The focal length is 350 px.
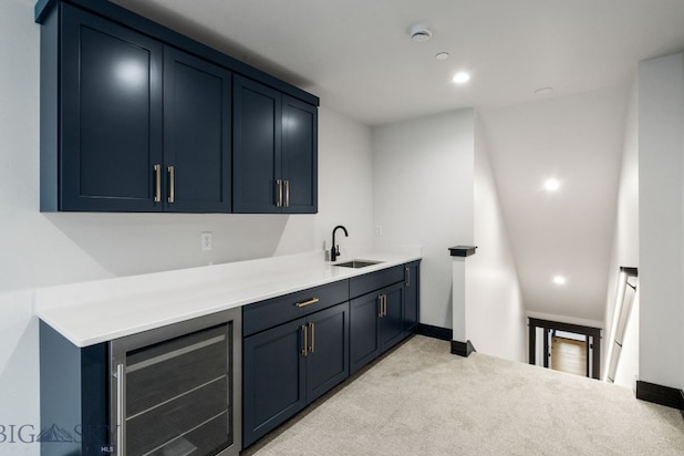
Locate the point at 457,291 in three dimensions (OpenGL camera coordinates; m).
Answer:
(1.11, -0.61, -3.37)

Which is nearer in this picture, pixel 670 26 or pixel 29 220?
pixel 29 220

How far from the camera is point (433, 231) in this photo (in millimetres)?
3770

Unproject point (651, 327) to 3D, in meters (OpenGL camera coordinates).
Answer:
(2.13, -0.68, -2.42)

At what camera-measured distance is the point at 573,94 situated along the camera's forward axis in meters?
3.15

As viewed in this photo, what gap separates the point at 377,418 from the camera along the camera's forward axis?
7.45 ft

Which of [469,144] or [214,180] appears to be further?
[469,144]

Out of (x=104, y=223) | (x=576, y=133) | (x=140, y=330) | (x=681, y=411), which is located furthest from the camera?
(x=576, y=133)

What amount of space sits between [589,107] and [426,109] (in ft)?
4.75

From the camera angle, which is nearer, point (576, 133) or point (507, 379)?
point (507, 379)

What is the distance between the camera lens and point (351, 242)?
12.7 ft

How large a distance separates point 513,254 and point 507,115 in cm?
217

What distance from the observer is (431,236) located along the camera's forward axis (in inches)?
149

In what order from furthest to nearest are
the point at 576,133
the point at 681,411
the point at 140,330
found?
the point at 576,133, the point at 681,411, the point at 140,330

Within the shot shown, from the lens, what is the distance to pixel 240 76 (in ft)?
7.33

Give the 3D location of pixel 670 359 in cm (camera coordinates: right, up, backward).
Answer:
(222, -89, -238)

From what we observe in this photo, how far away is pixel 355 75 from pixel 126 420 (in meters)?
2.57

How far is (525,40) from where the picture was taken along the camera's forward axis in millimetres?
2205

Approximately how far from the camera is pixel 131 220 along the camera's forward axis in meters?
2.03

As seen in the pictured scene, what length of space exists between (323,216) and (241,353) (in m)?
1.88

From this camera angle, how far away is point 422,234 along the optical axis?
12.6 feet

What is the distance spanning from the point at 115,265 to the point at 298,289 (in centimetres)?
104

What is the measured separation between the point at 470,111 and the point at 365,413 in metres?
2.89
